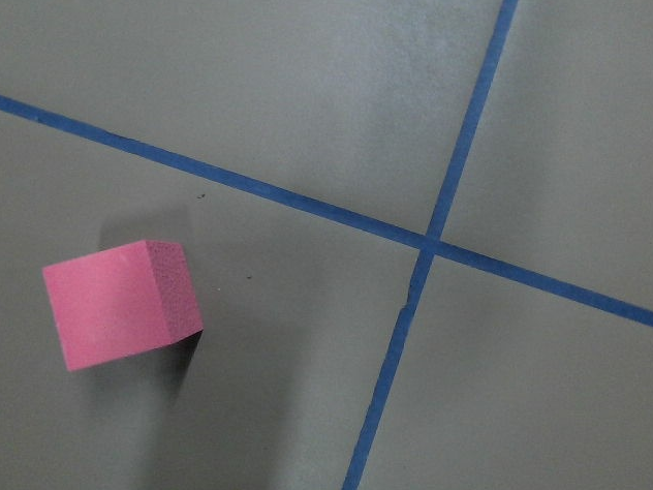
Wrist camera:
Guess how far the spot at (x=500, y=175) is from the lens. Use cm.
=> Approximately 32.1 centimetres.
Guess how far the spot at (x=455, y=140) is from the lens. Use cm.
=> Approximately 32.3 centimetres.
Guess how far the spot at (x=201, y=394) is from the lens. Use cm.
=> Approximately 32.3 centimetres.
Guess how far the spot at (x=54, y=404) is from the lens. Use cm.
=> Approximately 32.6 centimetres.
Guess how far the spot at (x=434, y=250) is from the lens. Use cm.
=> Approximately 32.1 centimetres.
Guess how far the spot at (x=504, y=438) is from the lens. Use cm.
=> Approximately 31.5 centimetres.
